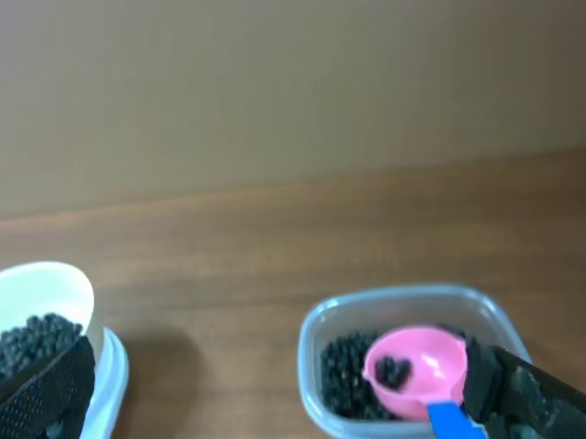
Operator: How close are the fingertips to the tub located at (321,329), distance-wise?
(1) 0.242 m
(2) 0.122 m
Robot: (1)
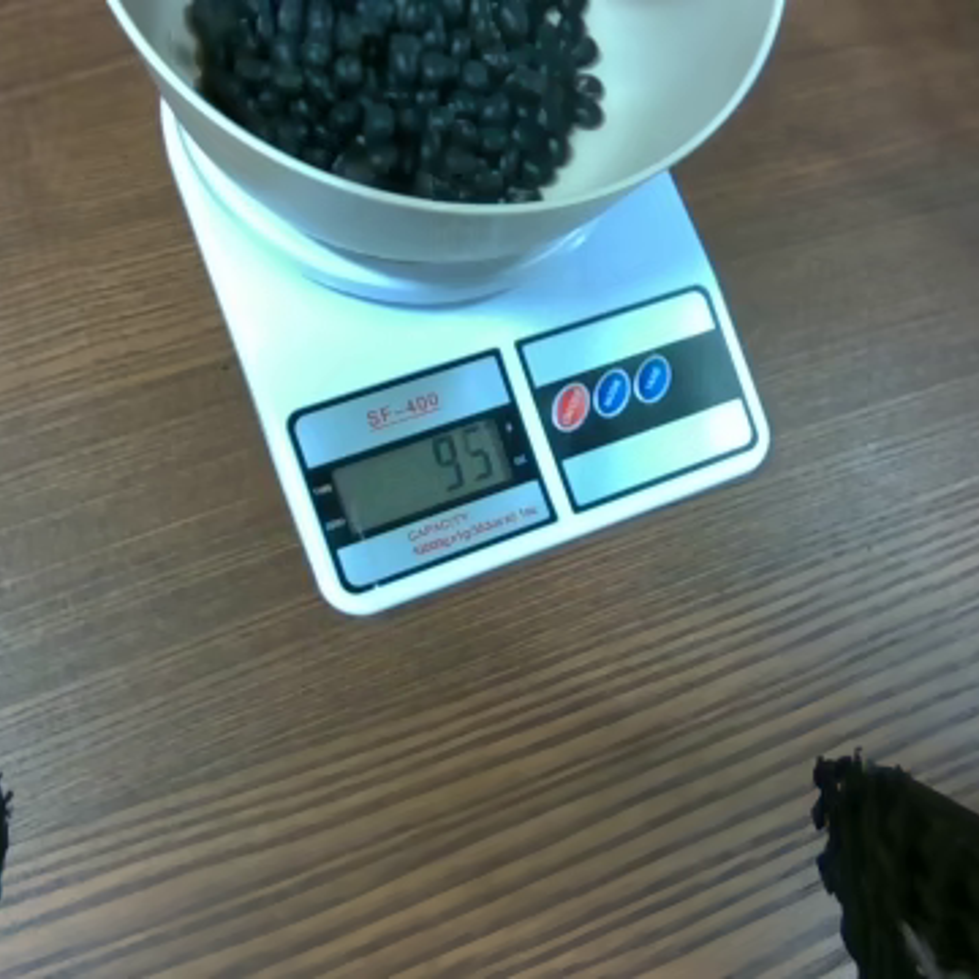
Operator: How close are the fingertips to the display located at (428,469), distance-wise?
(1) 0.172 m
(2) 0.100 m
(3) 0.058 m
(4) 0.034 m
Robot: (1)
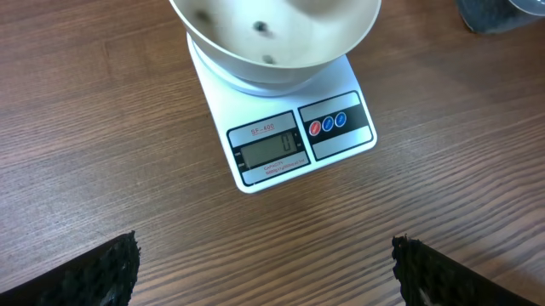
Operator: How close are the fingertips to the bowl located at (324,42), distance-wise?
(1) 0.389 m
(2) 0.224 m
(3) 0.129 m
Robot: (2)
